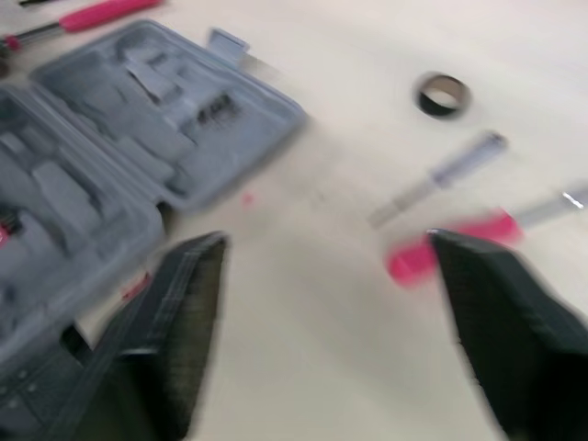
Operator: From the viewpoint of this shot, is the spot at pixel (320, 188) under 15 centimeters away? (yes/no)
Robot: No.
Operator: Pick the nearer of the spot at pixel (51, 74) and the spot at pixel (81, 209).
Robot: The spot at pixel (81, 209).
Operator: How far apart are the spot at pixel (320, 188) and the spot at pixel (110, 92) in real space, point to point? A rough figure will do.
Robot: 19 centimeters.
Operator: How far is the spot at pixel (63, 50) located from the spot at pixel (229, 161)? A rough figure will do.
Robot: 23 centimeters.
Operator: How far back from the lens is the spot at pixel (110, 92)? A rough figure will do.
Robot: 29 centimeters.
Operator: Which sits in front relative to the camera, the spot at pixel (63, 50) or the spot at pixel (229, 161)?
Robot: The spot at pixel (229, 161).
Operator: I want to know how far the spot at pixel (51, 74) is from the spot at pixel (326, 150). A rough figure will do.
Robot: 24 centimeters.
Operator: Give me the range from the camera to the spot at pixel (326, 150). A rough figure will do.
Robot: 26 centimeters.
